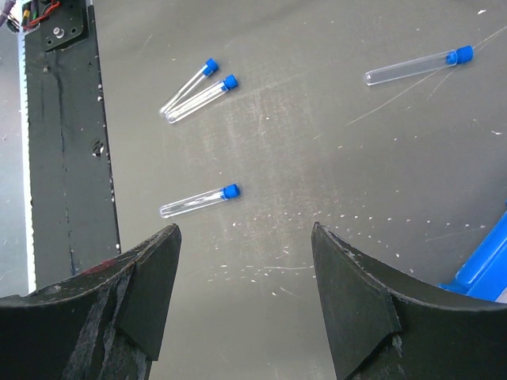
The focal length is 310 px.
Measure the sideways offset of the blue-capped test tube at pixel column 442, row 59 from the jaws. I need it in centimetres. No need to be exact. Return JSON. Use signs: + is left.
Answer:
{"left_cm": -17}
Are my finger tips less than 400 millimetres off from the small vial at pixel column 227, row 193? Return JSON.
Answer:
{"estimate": true}
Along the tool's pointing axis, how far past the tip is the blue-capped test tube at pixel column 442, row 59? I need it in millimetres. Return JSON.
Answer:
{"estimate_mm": 187}
